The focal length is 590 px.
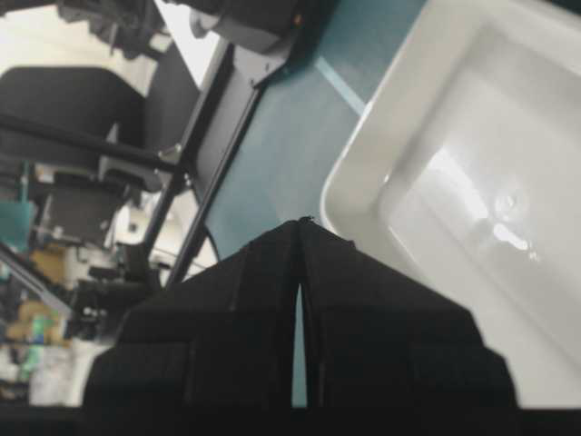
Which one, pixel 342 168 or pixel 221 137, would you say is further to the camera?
pixel 221 137

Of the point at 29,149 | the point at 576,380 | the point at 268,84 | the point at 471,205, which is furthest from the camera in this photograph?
the point at 29,149

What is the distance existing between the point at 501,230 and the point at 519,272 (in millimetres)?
32

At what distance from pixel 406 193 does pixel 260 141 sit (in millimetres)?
291

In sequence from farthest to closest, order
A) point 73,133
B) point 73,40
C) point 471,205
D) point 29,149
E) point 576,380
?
point 73,40
point 29,149
point 73,133
point 471,205
point 576,380

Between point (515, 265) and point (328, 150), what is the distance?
0.853 ft

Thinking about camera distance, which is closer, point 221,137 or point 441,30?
point 441,30

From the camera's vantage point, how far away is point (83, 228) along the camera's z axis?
4.206m

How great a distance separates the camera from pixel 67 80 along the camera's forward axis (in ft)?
6.983

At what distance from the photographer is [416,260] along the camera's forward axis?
442 millimetres

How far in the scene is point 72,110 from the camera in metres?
2.081

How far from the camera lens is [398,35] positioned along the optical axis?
52.2 centimetres

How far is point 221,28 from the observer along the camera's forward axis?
0.688 meters

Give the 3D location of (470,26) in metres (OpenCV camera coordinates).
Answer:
(0.134, -0.145, 0.429)

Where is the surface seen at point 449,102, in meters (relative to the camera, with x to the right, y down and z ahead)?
(0.123, -0.094, 0.445)

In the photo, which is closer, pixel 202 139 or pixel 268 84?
pixel 268 84

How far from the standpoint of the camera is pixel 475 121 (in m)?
0.419

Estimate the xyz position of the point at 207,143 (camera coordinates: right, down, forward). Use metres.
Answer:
(-0.119, -0.125, 0.886)

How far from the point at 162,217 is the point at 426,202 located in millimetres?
634

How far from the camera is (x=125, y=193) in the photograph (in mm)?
4036

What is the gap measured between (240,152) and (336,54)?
209 millimetres

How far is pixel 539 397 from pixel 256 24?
50.6cm

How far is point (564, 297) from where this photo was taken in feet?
1.093
